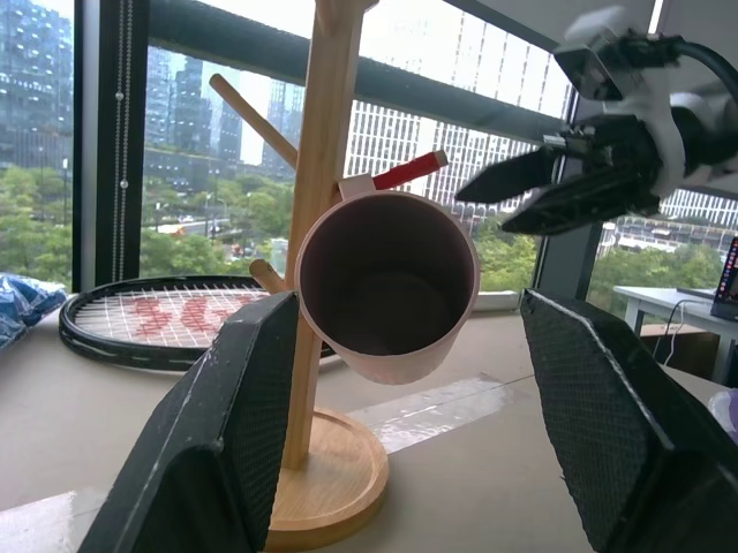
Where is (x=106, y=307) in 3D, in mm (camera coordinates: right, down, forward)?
(-263, 29, 455)

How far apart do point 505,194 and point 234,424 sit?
0.296 meters

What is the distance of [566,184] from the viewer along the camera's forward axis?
27.3cm

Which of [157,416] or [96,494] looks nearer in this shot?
[157,416]

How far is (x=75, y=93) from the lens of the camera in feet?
2.180

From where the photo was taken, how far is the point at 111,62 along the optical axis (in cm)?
62.3

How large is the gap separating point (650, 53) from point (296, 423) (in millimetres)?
283

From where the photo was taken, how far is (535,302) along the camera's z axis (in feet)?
0.323

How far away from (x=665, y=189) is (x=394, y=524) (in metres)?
0.252

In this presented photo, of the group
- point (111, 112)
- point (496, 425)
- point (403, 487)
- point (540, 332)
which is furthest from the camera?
point (111, 112)

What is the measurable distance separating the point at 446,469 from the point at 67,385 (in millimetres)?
272

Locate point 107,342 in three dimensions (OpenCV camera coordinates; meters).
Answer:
(-0.211, 0.052, 0.366)

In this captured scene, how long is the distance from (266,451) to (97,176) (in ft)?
2.347

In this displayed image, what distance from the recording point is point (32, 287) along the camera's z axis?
39.5 centimetres

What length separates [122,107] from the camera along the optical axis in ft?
2.117

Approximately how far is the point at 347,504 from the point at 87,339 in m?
0.265

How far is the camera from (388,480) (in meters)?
0.266

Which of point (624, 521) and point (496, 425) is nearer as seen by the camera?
point (624, 521)

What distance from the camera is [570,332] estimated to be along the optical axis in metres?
0.080

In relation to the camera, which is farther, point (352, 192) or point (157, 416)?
point (352, 192)

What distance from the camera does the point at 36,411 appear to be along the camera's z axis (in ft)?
0.944

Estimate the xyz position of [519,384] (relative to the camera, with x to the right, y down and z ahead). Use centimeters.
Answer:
(15.0, 10.7, 46.5)

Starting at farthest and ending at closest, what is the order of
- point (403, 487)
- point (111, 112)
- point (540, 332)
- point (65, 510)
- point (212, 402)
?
point (111, 112), point (403, 487), point (65, 510), point (540, 332), point (212, 402)
